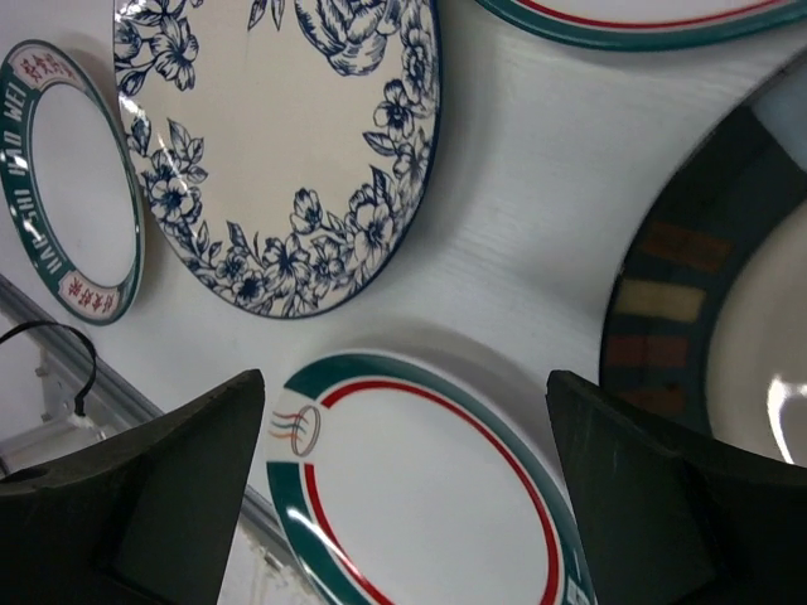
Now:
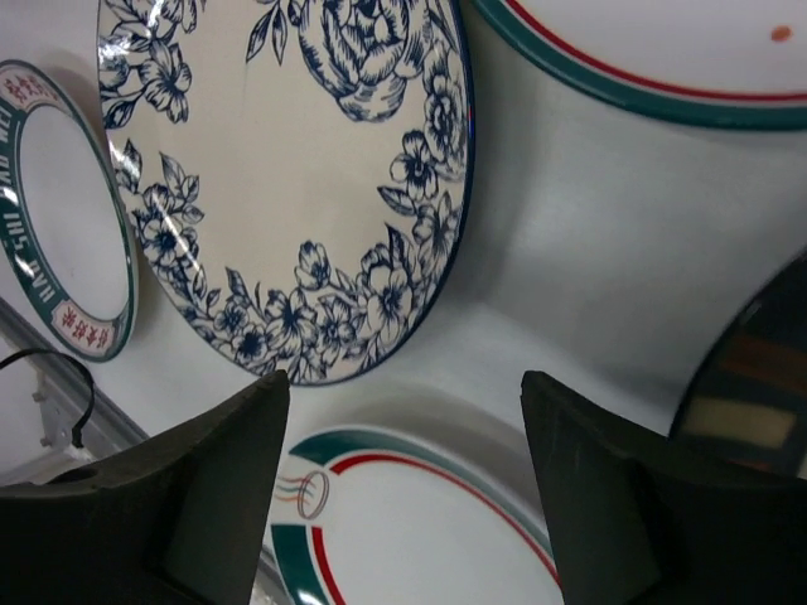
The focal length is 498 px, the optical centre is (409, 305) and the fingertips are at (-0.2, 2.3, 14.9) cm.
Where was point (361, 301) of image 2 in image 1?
[349, 238]
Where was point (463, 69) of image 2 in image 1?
[432, 19]
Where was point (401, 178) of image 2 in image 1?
[383, 123]
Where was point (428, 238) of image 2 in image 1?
[406, 172]
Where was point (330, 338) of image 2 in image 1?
[322, 274]
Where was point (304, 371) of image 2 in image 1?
[298, 305]
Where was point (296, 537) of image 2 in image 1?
[290, 475]
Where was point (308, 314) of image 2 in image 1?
[302, 256]
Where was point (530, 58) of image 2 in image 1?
[489, 8]
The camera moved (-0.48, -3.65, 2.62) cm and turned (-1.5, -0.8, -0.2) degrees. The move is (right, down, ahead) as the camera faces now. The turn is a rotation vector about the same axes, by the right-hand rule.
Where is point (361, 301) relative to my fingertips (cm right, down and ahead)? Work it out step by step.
Same point in image 1: (349, 238)
Lens distortion: small
Corrected for the turn = (349, 238) rotated by (1.5, 0.8, 0.2) degrees = (356, 225)
Parallax in y = 225 - 301 = -76 px
Pixels from centre = 225 - 305 = -80 px
Depth = (focal length · move down - pixels from centre · move ahead) / parallax = (498 · (-3.65) - (-80) · 2.62) / (-76) = (-1817.7 - (-209.6)) / (-76) = -1608.1 / (-76) = 21.2 cm
Right of the camera = (x - centre x) · depth / focal length = (361 - 409) · 21.2 / 498 = -2.0 cm
Down from the camera = (y - centre y) · depth / focal length = (301 - 305) · 21.2 / 498 = -0.2 cm
From the fingertips = (right, down, depth) - fingertips = (-2.0, -0.2, 21.2) - (-0.2, 2.3, 14.9) = (-1.8, -2.5, 6.3) cm
Would closing now pinch that exact spot? no
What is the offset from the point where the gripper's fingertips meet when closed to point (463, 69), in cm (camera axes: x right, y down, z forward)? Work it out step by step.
Same point in image 1: (432, 19)
Lens distortion: small
Corrected for the turn = (432, 19) rotated by (1.5, 0.8, 0.2) degrees = (440, 1)
Parallax in y = 1 - 69 = -68 px
Pixels from centre = 1 - 305 = -304 px
Depth = (focal length · move down - pixels from centre · move ahead) / parallax = (498 · (-3.65) - (-304) · 2.62) / (-68) = (-1817.7 - (-796.48)) / (-68) = -1021.22 / (-68) = 15.0 cm
Right of the camera = (x - centre x) · depth / focal length = (463 - 409) · 15.0 / 498 = 1.6 cm
Down from the camera = (y - centre y) · depth / focal length = (69 - 305) · 15.0 / 498 = -7.1 cm
From the fingertips = (right, down, depth) - fingertips = (1.6, -7.1, 15.0) - (-0.2, 2.3, 14.9) = (1.8, -9.4, 0.1) cm
Would closing now pinch that exact spot? no
